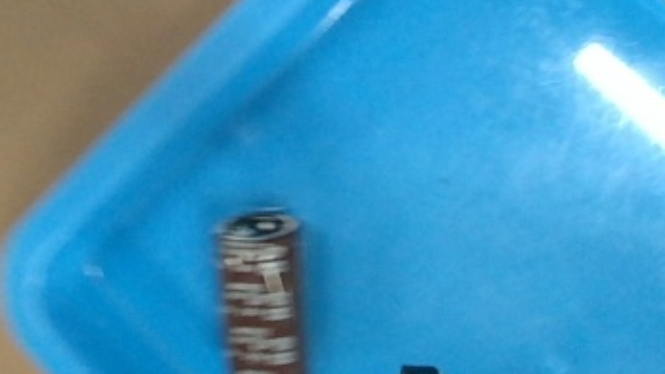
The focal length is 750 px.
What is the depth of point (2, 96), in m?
0.283
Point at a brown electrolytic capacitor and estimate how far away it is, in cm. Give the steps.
Position in the image: (263, 305)
Opposite edges: (221, 311), (301, 307)
Size in pixels = sqrt((301 - 221)^2 + (311 - 307)^2) = 80 px
Physical size: about 2.7 cm
Distance = focal length * physical size / size in pixels = 750 * 2.7 / 80 = 25.3 cm
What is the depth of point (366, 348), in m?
0.270
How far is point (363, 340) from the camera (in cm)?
27.0
